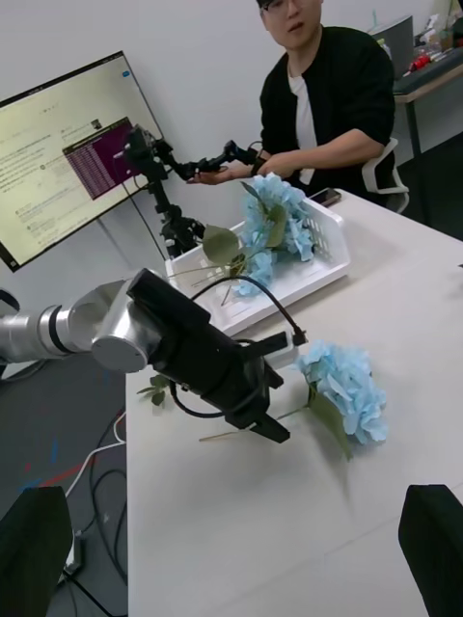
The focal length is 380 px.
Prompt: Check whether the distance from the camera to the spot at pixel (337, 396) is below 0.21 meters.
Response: no

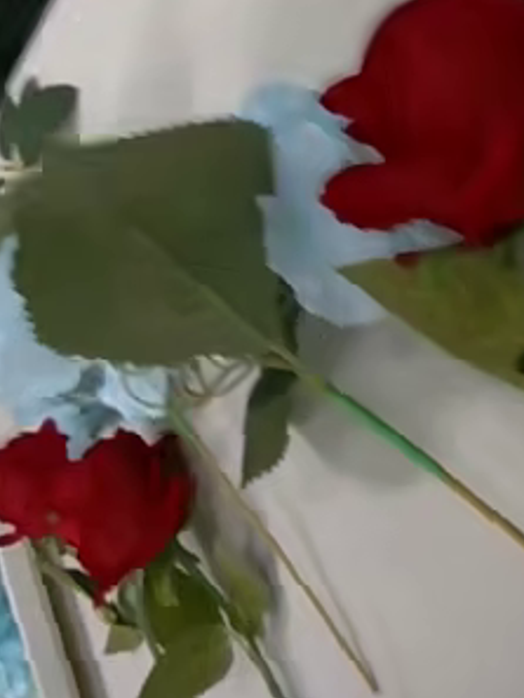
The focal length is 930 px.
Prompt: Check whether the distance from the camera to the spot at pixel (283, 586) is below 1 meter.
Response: yes

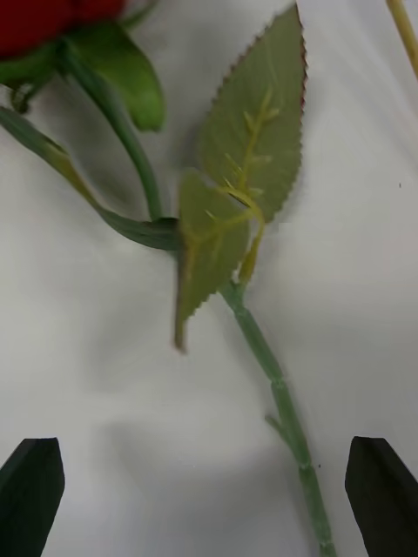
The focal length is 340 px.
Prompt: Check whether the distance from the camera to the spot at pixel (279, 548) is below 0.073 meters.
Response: no

